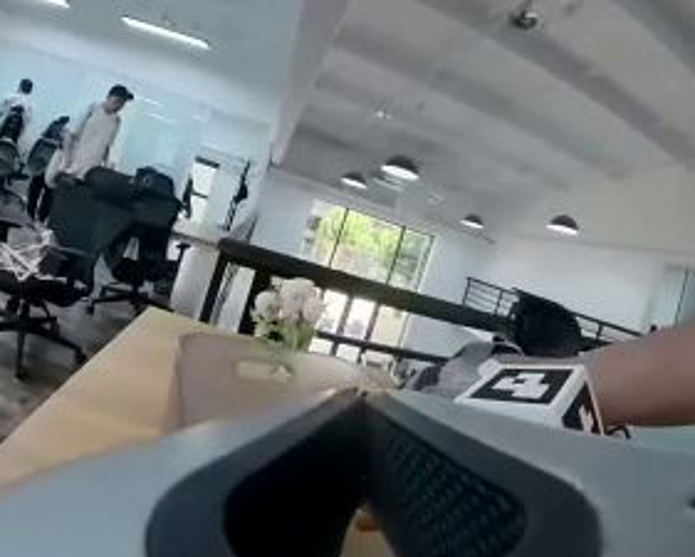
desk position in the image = (x=63, y=427)
